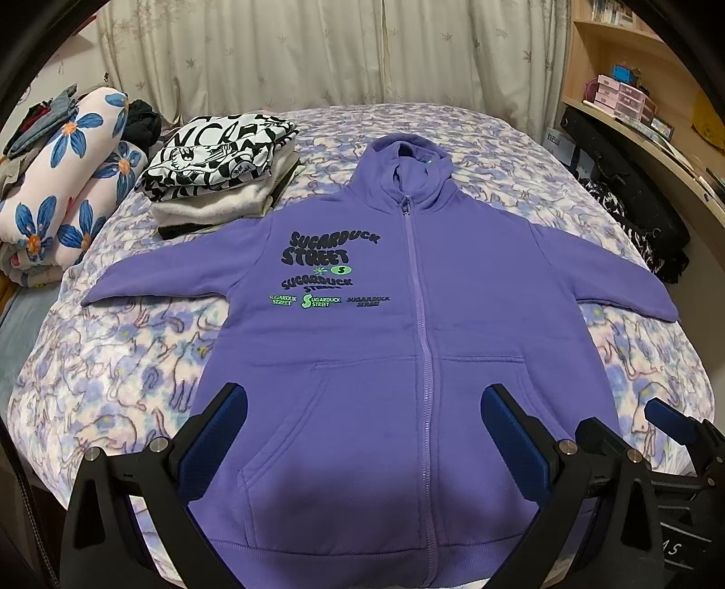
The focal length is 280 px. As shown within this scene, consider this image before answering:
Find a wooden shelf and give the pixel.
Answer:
(661, 89)

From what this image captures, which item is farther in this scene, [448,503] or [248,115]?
[248,115]

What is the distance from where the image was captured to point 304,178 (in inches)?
22.60

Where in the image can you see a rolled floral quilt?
(68,181)

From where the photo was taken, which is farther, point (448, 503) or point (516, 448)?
point (448, 503)

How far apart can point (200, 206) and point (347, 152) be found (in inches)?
15.44

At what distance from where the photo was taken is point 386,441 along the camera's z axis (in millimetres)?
225

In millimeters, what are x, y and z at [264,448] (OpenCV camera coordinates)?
(-87, 126, 218)

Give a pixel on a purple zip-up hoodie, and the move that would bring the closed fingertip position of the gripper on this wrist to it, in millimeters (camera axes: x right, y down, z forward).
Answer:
(408, 326), offset (54, -13, 188)

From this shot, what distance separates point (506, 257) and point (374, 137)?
0.550 meters

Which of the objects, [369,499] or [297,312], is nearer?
[369,499]

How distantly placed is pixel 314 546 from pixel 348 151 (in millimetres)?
769

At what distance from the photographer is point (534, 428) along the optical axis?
0.242 feet

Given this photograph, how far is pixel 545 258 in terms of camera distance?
385 mm

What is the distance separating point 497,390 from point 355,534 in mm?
169

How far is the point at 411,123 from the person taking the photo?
0.814m

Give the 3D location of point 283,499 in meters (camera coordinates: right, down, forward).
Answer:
(-0.064, 0.160, 0.186)

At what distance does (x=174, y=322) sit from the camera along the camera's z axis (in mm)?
337

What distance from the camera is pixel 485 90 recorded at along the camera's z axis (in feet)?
3.256

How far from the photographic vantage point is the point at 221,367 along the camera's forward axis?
0.931 ft
